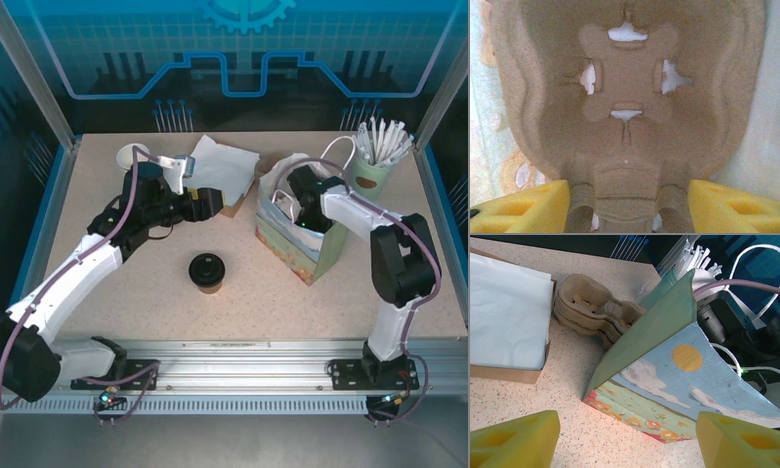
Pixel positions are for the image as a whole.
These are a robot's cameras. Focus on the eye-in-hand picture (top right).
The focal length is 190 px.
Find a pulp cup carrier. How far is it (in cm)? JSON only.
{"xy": [625, 97], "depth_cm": 11.8}
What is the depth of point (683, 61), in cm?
9.7
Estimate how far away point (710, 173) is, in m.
0.085
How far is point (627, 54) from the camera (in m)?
0.111
